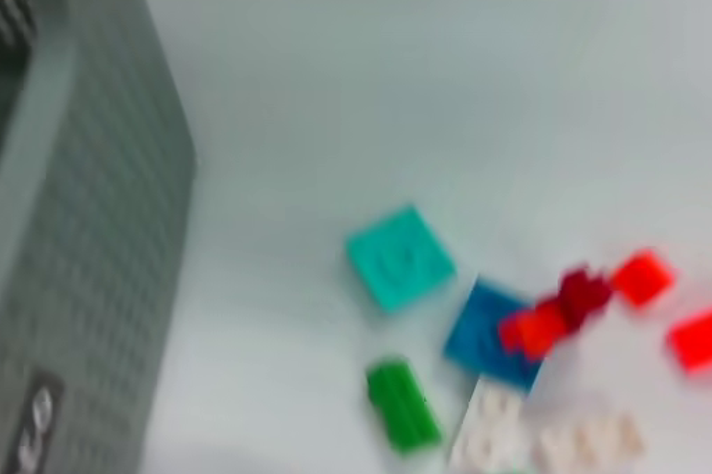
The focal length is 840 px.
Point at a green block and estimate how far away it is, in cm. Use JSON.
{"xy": [397, 399], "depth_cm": 28.5}
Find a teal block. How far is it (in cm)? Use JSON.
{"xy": [399, 262], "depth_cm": 31.6}
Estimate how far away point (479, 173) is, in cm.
34.0
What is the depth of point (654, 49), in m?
0.36
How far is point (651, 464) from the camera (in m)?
0.28
